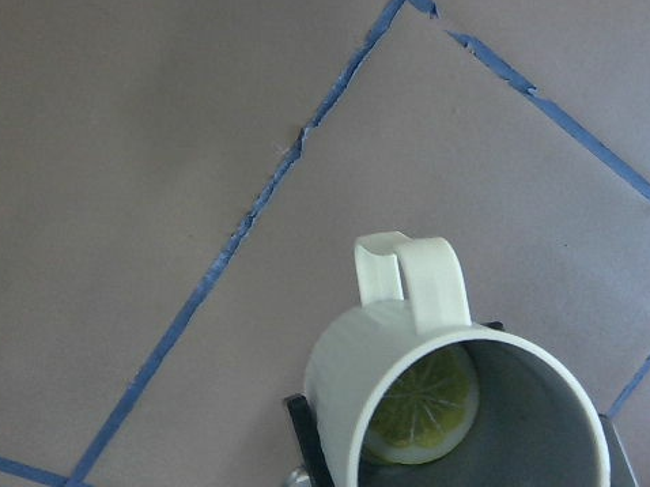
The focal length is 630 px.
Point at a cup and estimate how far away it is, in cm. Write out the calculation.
Pixel: (537, 433)
Opposite edges: (309, 359), (556, 359)
Size in the image = 556 - 309 = 247 px
Physical size ≈ 8.0 cm
Depth = focal length · physical size / size in the image = 630 · 8.0 / 247 = 20.4 cm
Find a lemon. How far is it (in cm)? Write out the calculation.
Pixel: (424, 412)
Opposite edges: (377, 461), (472, 365)
Size in the image = √((472 - 377)² + (461 - 365)²) = 135 px
Physical size ≈ 4.8 cm
Depth = focal length · physical size / size in the image = 630 · 4.8 / 135 = 22.4 cm
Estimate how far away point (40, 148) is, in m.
0.359
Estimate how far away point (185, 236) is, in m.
0.399
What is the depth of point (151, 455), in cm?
43.7
